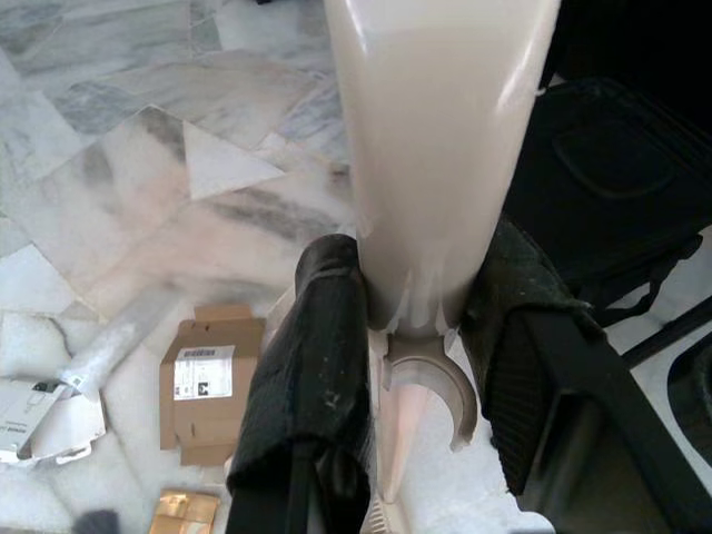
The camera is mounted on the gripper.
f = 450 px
> What's the as-the-crow-flies distance from point (134, 157) to point (138, 199), in metres? Number only.
0.126
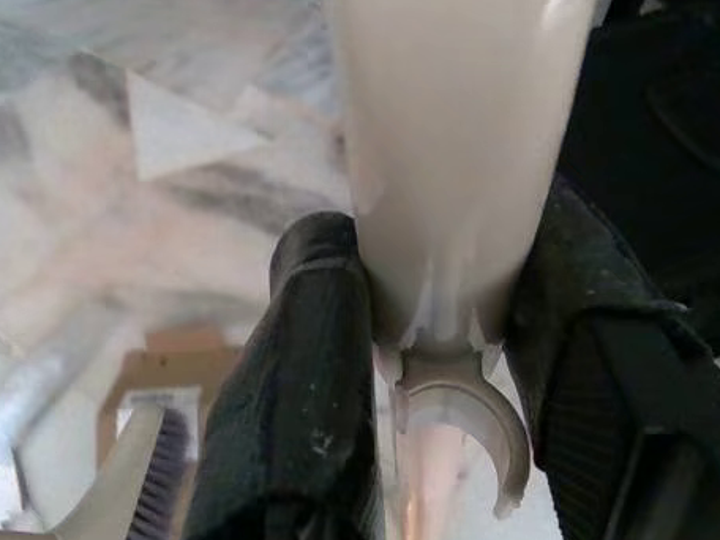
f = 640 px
> What's the as-the-crow-flies distance from point (33, 422) to point (291, 62), in metres? Number only.
0.688
